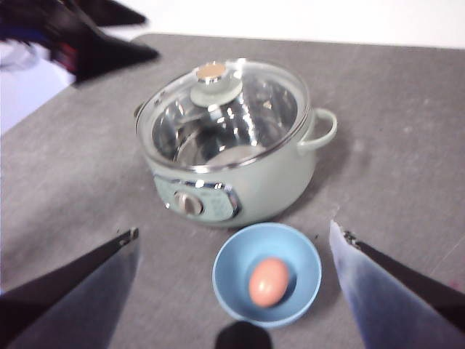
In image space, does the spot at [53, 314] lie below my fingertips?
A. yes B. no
A
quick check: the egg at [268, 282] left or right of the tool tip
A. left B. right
B
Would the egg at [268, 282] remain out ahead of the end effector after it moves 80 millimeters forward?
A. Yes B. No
A
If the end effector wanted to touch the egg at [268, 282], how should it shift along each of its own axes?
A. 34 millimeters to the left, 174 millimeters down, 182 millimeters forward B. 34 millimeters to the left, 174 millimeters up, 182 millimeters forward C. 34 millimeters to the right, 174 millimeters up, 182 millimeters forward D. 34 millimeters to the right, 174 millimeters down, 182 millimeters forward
D
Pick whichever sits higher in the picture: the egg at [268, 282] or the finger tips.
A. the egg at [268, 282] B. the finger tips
B
